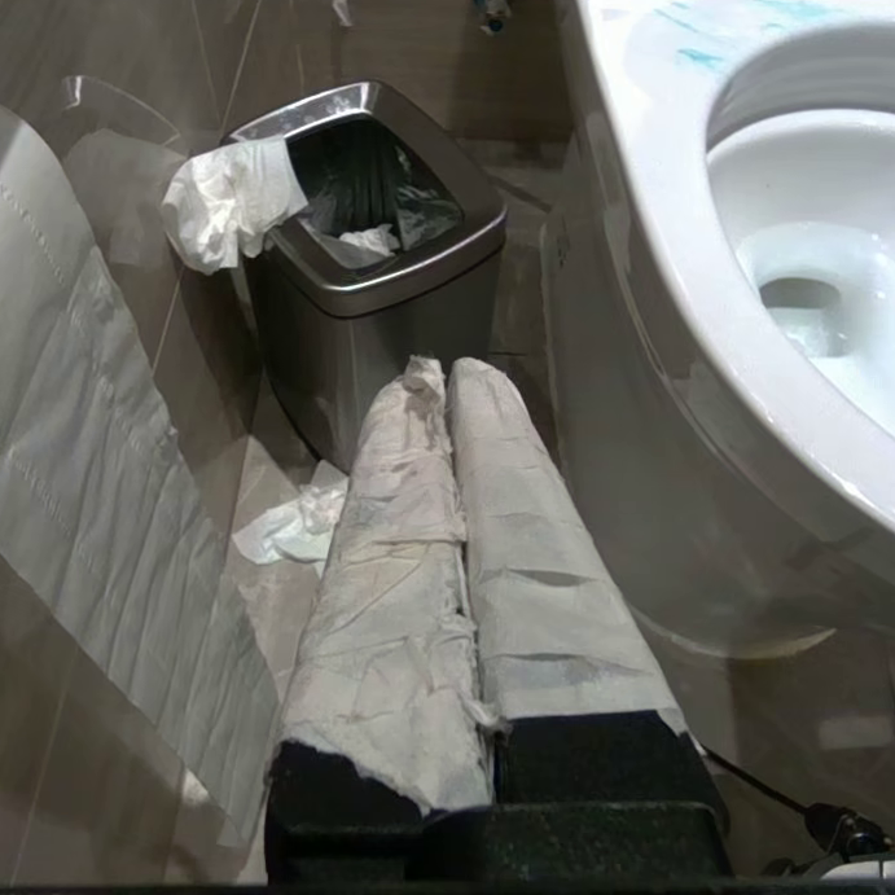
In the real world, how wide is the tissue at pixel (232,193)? About 0.11 m
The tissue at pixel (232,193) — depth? About 0.66 m
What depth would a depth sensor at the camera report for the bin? About 0.64 m
